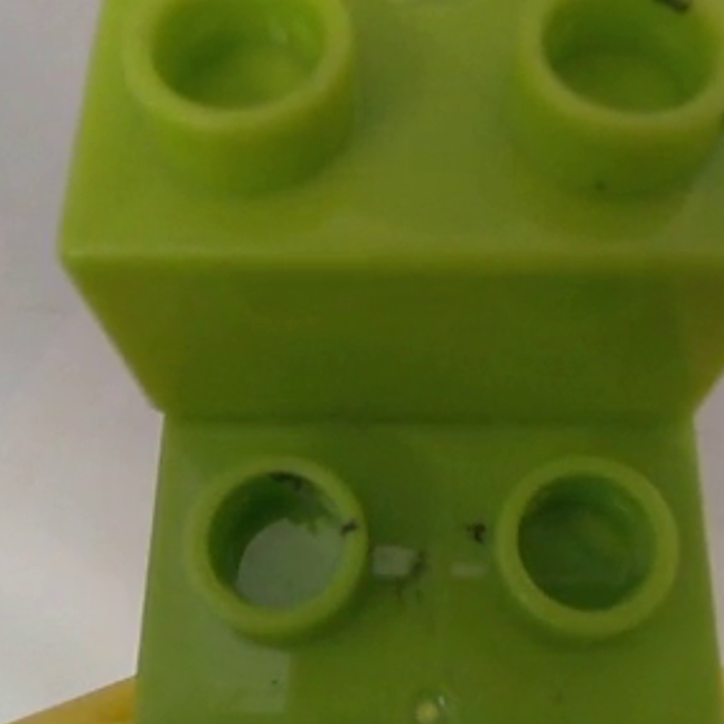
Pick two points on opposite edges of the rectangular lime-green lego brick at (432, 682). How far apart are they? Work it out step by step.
Physical size ≈ 3.5 cm
Edge pixels: (140, 682), (720, 682)
Size in pixels = 720 - 140 = 580 px
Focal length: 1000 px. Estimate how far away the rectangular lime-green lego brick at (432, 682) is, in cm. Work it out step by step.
Depth = focal length * physical size / size in pixels = 1000 * 3.5 / 580 = 6.0 cm
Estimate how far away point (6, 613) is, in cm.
16.6
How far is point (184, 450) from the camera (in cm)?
6.9
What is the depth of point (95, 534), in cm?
17.0
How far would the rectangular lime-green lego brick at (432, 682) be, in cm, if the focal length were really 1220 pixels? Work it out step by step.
Depth = focal length * physical size / size in pixels = 1220 * 3.5 / 580 = 7.4 cm
